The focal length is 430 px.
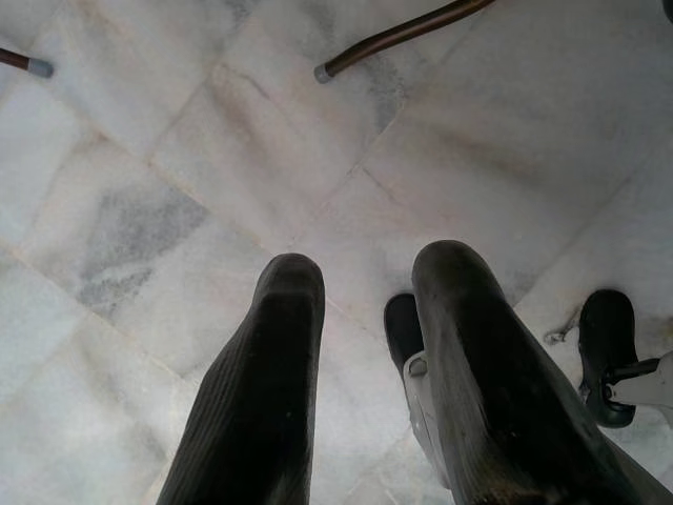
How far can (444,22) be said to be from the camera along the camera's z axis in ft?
1.779

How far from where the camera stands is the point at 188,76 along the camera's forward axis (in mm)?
680

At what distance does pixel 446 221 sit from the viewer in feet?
2.125

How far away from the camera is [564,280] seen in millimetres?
636

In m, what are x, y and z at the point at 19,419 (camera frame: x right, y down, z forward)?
(-0.540, 0.277, 0.715)

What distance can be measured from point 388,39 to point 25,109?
60.3 centimetres

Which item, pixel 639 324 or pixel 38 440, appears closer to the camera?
pixel 639 324

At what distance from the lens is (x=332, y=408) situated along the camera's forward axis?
26.18 inches

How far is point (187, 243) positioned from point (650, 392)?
0.650 m

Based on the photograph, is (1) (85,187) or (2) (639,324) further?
(1) (85,187)

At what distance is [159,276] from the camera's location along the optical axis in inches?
27.06

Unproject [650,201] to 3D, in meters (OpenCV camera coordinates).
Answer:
(0.453, -0.077, 0.625)

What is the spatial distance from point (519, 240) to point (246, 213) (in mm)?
419

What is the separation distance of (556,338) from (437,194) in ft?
0.916

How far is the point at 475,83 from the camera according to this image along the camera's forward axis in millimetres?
643

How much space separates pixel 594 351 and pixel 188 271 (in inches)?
24.22

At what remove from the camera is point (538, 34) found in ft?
2.083

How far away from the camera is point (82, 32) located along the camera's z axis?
27.41 inches

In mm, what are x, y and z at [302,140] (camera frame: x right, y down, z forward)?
(-60, -175, 664)

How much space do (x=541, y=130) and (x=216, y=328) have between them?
1.913ft
